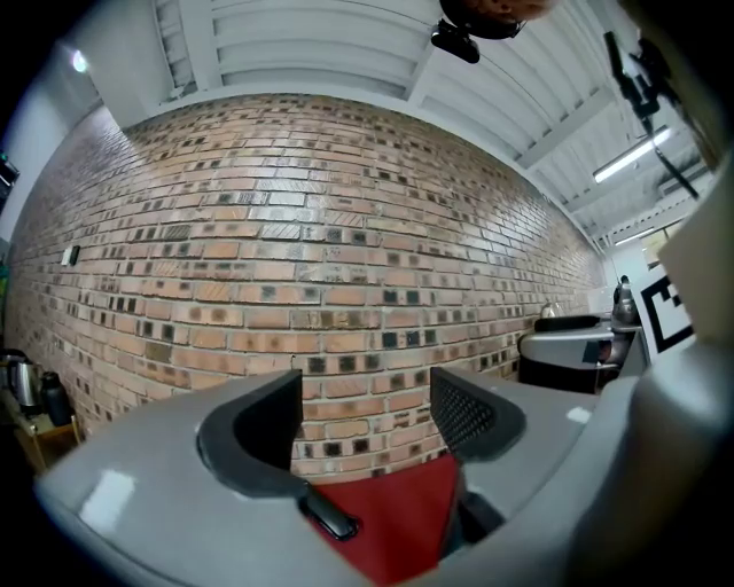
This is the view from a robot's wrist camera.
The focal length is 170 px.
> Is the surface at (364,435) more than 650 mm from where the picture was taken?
No
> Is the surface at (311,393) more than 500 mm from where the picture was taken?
No
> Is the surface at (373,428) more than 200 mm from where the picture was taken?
Yes
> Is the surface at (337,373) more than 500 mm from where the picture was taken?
No
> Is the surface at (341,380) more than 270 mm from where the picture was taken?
Yes
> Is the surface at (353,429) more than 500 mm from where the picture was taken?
No
